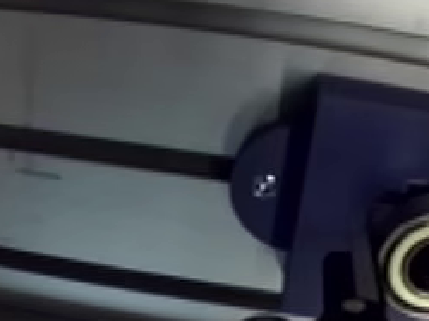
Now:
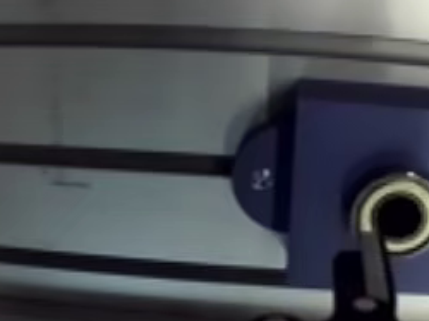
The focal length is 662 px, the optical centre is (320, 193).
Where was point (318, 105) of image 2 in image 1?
[340, 103]
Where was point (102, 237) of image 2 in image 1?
[71, 238]
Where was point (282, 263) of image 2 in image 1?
[277, 285]
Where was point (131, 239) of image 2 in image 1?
[104, 243]
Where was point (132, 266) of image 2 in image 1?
[103, 275]
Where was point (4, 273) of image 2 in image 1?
out of view
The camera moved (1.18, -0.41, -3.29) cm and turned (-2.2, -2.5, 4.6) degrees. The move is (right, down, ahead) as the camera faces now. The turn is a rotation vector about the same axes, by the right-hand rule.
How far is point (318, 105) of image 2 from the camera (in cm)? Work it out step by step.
In image 1: (340, 103)
Lens distortion: small
With the camera's turn undone = (340, 103) rotated by (2.2, 2.5, -4.6) degrees = (361, 74)
Disparity in x = 361 - 318 = 43 px
Pixels from centre = 361 - 320 = 41 px
Depth = (focal length * move right - pixels from centre * move ahead) / disparity = (662 * 1.18 - 41 * (-3.29)) / 43 = (781.16 - (-134.89)) / 43 = 916.05 / 43 = 21.3 cm
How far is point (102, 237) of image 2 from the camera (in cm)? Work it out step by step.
In image 1: (71, 238)
Lens distortion: too large to triangulate
Depth: about 26.7 cm
